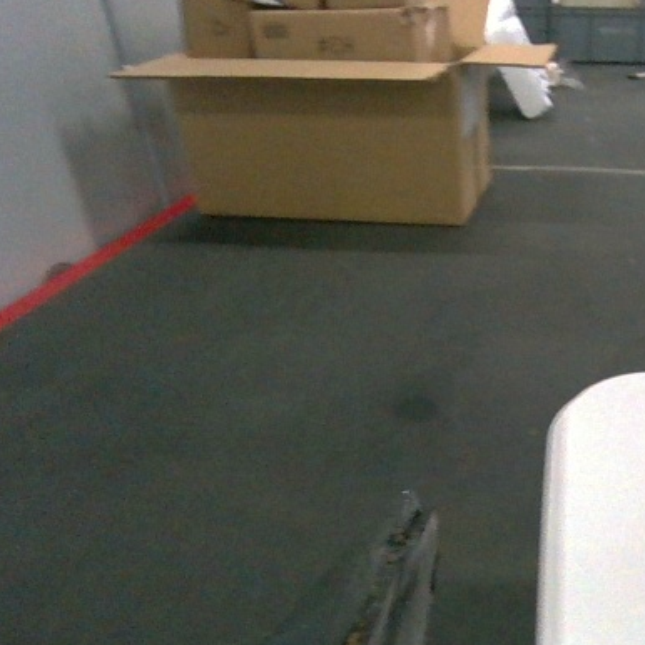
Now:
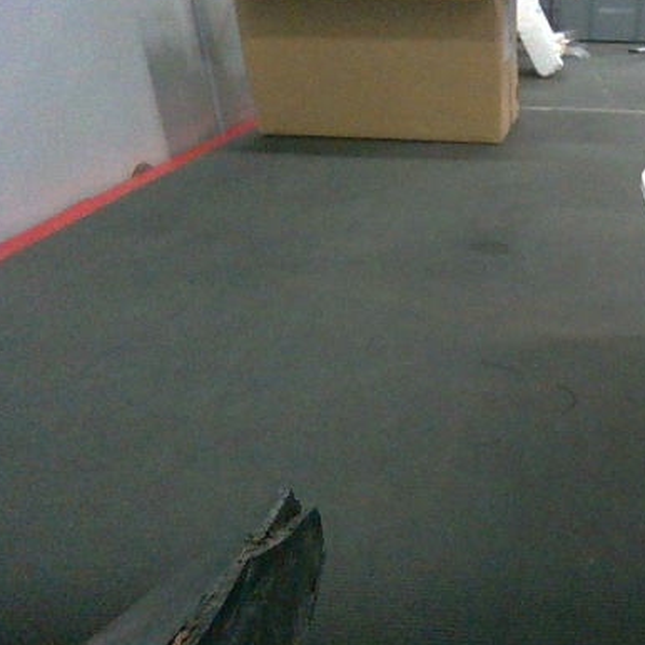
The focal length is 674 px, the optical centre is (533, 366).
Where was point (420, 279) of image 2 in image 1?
[321, 469]
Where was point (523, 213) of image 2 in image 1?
[467, 345]
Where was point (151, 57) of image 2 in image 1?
[71, 142]
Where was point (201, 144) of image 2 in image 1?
[135, 230]
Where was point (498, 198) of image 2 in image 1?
[443, 318]
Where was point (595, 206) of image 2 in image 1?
[552, 332]
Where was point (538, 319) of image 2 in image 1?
[448, 548]
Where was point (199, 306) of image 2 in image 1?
[45, 521]
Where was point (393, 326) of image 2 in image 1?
[268, 560]
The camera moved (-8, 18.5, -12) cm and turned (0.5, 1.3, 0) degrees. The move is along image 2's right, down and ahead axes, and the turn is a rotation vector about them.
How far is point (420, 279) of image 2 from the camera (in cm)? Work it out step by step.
In image 1: (321, 469)
Lens distortion: small
With the camera's turn undone = (321, 469) rotated by (-0.5, -1.3, 0) degrees = (304, 476)
Parallax in y = 476 - 279 = 197 px
Pixels from centre = 476 - 366 = 110 px
Depth = (focal length · move down - pixels from centre · move ahead) / parallax = (674 · 18.5 - 110 · (-12)) / 197 = (12469 - (-1320)) / 197 = 13789 / 197 = 70.0 cm
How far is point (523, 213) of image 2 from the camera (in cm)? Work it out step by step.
In image 1: (467, 345)
Lens distortion: small
With the camera's turn undone = (467, 345) rotated by (-0.5, -1.3, 0) degrees = (452, 351)
Parallax in y = 351 - 213 = 138 px
Pixels from centre = 351 - 366 = -15 px
Depth = (focal length · move down - pixels from centre · move ahead) / parallax = (674 · 18.5 - (-15) · (-12)) / 138 = (12469 - 180) / 138 = 12289 / 138 = 89.1 cm
